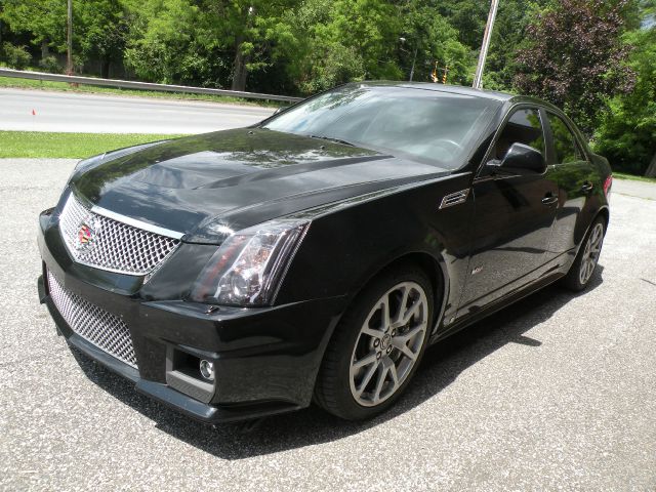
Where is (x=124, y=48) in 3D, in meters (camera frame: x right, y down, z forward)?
(-17.17, -16.65, 49.53)

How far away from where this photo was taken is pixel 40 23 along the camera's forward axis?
47.2 metres

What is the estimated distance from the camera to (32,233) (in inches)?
203

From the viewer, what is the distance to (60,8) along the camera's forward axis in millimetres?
46812

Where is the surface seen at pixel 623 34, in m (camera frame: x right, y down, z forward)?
(10.89, -7.79, 21.61)

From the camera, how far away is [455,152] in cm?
340

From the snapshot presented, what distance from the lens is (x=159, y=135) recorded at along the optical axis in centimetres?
1413

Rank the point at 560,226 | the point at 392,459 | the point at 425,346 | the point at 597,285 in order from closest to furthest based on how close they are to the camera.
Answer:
1. the point at 392,459
2. the point at 425,346
3. the point at 560,226
4. the point at 597,285

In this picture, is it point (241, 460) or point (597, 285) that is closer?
point (241, 460)

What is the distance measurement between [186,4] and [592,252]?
3599 centimetres

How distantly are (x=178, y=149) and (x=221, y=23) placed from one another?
3626 cm

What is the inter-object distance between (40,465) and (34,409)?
425mm

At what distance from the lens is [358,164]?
10.4ft

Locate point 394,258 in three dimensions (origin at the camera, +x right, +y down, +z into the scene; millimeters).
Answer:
(299, 58, 2652)

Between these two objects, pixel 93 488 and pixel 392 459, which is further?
pixel 392 459

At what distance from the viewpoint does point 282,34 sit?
120ft

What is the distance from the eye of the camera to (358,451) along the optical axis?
2.60 m

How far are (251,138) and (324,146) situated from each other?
1.58 feet

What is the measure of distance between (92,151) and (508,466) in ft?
31.4

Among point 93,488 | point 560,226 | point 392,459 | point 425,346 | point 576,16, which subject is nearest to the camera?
point 93,488

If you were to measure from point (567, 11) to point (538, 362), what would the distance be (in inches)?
691

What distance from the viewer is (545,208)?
396 cm

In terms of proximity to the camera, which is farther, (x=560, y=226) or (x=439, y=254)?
(x=560, y=226)
